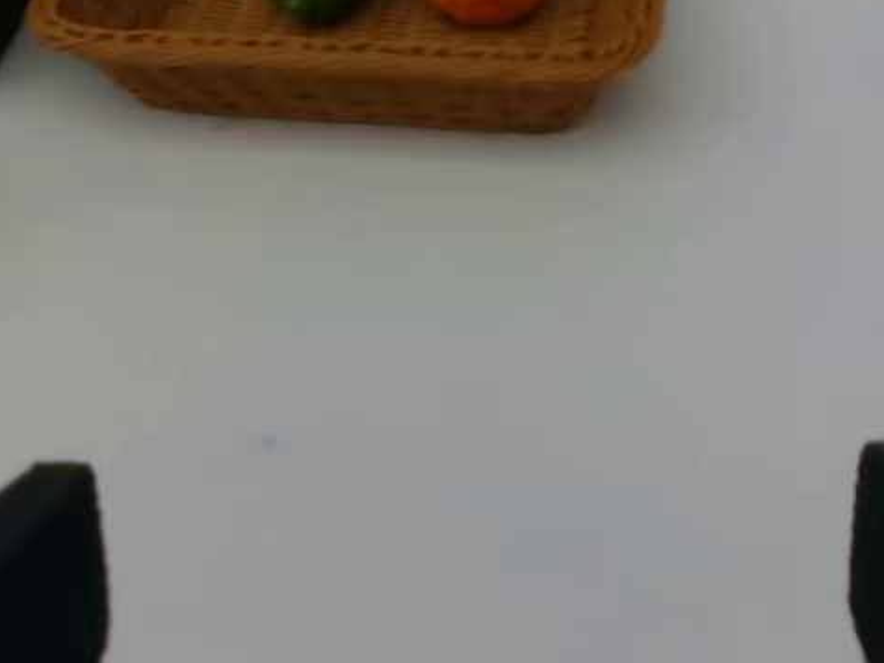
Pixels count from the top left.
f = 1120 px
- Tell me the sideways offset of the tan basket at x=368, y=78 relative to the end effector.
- 35 mm to the left.
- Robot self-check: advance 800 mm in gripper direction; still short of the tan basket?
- No.
